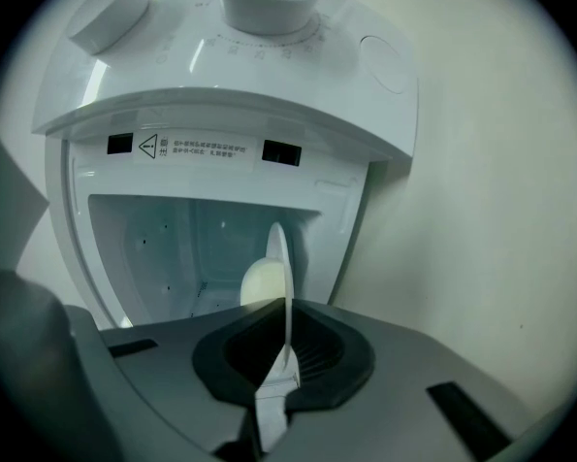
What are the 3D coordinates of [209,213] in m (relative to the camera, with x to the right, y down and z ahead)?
(-0.189, -0.043, 0.329)

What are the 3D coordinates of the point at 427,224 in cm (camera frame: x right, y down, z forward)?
(8.7, -0.4, 7.1)

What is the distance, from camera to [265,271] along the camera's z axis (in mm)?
126

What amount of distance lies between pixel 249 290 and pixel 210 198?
0.089 meters

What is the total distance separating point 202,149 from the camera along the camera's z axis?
0.068 meters

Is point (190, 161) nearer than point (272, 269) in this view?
Yes

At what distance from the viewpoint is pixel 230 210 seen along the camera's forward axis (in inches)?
13.30

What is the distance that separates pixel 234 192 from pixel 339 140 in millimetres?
66

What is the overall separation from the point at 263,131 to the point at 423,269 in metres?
0.126

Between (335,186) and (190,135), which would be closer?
(190,135)

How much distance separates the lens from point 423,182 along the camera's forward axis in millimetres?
72

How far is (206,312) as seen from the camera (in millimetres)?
303

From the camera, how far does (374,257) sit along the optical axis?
0.112 meters

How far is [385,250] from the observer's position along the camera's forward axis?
10.2cm

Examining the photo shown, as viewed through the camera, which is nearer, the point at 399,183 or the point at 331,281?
the point at 399,183

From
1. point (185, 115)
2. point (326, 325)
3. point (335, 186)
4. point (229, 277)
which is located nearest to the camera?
point (185, 115)

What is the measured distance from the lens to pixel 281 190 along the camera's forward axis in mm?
88

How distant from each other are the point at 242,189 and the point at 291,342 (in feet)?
0.382

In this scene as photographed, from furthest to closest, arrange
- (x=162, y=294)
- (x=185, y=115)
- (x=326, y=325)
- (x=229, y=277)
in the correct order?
(x=229, y=277), (x=162, y=294), (x=326, y=325), (x=185, y=115)

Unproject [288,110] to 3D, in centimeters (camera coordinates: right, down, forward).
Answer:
(0.0, -4.9, 4.9)

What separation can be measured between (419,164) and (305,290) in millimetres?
135

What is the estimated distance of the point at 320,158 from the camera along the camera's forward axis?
8.6cm

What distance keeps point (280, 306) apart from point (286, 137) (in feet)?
0.358
